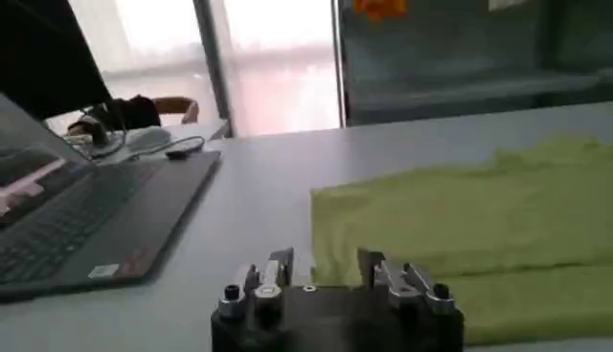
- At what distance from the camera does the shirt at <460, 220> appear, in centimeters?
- Around 34.4 centimeters.
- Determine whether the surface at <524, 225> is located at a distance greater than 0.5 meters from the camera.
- No.
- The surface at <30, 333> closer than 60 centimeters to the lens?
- Yes.
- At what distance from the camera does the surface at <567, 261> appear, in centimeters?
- The surface at <567, 261> sits about 27.0 centimeters away.
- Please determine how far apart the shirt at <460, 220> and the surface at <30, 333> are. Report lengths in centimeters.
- It comes to 42.1 centimeters.
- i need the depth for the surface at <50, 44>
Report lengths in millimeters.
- 792 millimeters from the camera.
